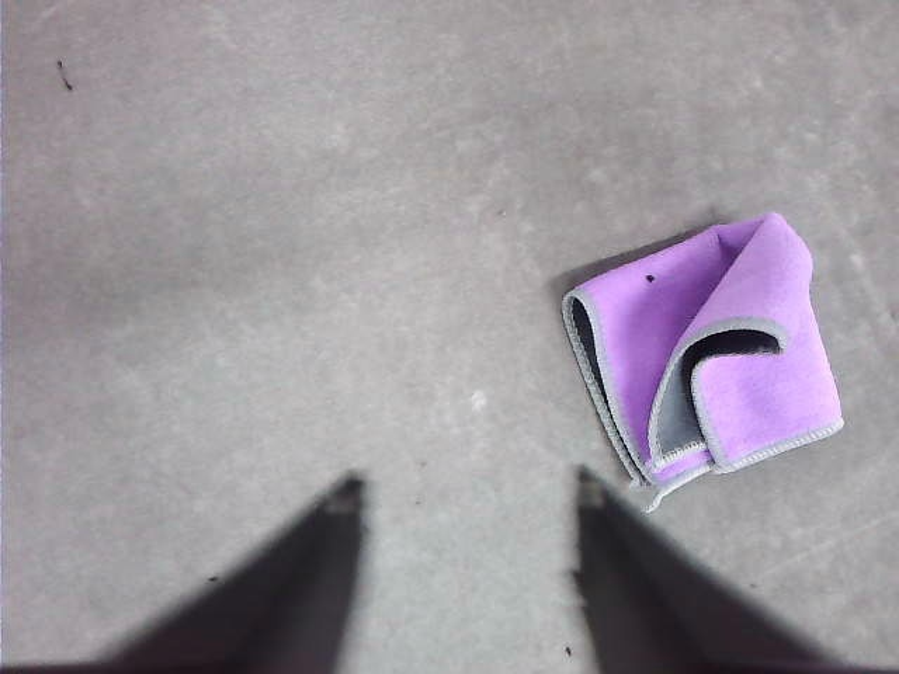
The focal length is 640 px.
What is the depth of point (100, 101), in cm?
31.3
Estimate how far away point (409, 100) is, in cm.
34.6
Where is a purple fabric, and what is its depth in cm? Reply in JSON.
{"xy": [707, 371], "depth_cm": 33.9}
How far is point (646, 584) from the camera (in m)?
0.08
